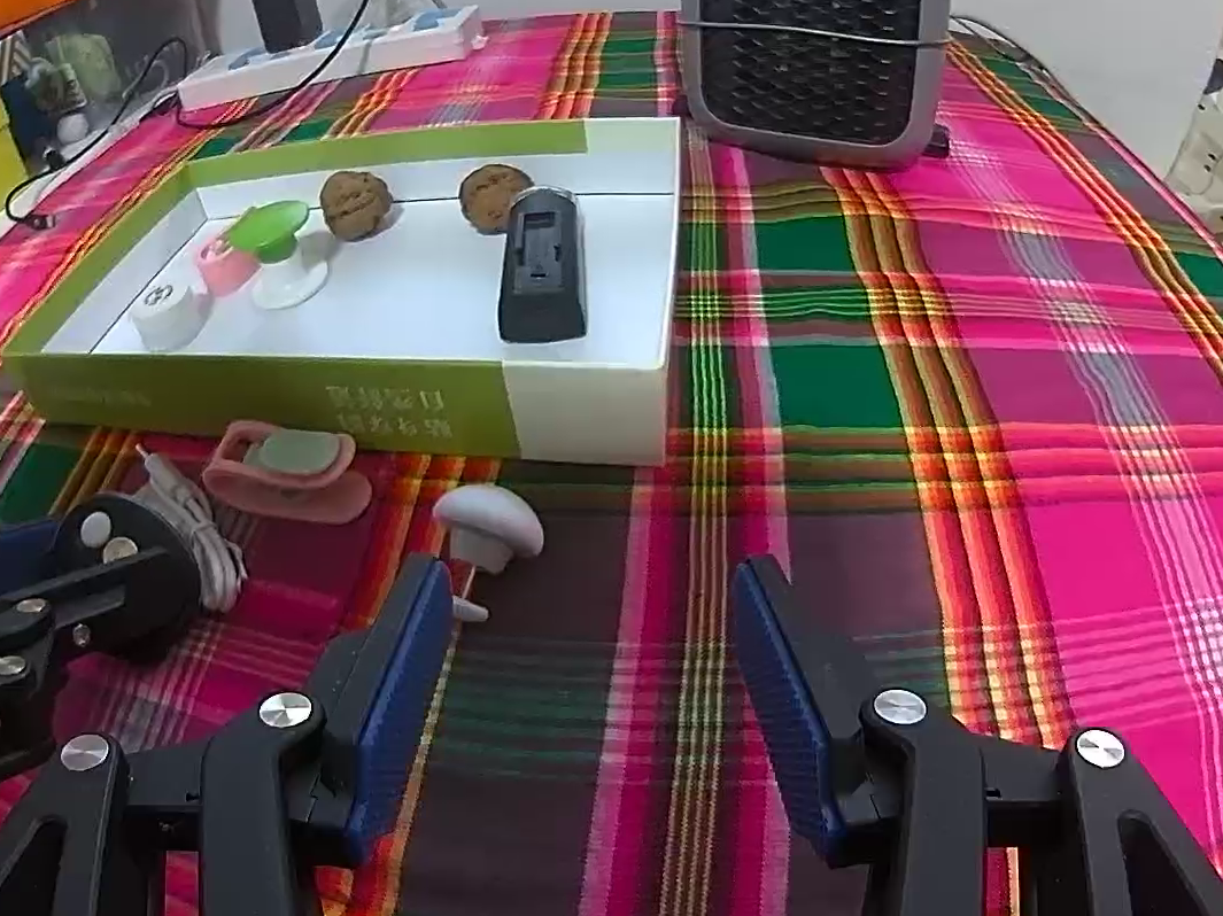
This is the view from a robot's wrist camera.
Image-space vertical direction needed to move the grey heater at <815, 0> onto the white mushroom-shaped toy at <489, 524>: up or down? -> down
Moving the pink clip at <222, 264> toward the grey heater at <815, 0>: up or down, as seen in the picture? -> up
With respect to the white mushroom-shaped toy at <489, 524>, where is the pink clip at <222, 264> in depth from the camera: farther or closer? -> farther
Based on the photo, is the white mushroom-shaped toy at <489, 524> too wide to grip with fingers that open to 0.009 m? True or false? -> True
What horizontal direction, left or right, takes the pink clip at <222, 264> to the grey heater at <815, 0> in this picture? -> right
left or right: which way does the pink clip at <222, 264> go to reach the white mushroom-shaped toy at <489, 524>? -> right
